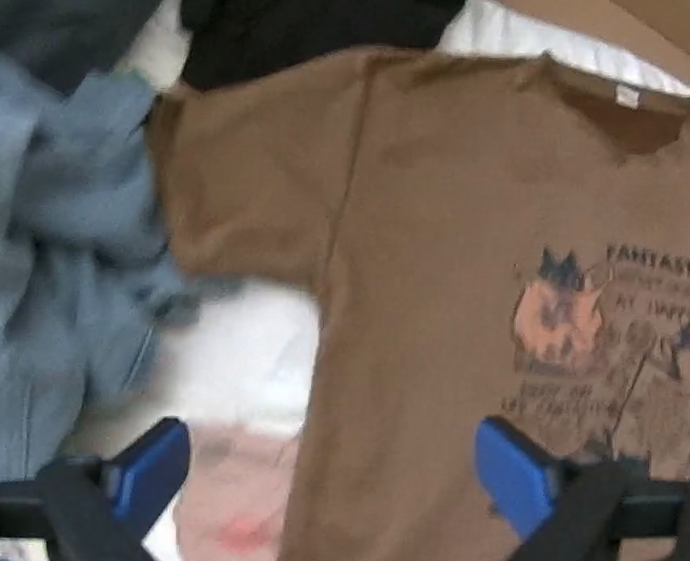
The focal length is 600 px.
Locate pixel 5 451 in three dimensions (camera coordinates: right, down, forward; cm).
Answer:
(-21.4, 10.7, 32.5)

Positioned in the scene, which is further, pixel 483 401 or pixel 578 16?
pixel 578 16

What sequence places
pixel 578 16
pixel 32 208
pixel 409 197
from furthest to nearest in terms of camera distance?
pixel 578 16 > pixel 409 197 > pixel 32 208

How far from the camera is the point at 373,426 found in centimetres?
45.3

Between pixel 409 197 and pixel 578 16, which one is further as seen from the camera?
pixel 578 16

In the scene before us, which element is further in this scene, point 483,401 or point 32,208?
point 483,401

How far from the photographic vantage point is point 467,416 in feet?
1.51

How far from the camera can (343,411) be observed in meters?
0.45

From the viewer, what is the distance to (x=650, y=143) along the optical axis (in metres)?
0.55

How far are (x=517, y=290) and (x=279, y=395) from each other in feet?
0.71

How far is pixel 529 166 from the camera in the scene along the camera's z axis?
53.4cm

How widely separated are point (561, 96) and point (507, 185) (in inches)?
5.20

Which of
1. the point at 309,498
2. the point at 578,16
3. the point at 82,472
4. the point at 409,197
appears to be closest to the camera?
the point at 82,472

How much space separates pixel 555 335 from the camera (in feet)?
1.59

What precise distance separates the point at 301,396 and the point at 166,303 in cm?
12.9

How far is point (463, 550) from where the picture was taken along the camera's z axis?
0.42 metres

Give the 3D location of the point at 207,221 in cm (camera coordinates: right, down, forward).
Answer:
(-10.9, -4.7, 46.9)

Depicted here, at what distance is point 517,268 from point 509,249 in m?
0.02

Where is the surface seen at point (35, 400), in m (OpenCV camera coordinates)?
(-0.195, 0.075, 0.339)

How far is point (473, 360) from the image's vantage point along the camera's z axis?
47.7cm

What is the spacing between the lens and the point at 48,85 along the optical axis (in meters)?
0.46

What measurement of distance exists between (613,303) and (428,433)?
0.664 feet

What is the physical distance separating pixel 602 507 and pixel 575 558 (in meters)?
0.02
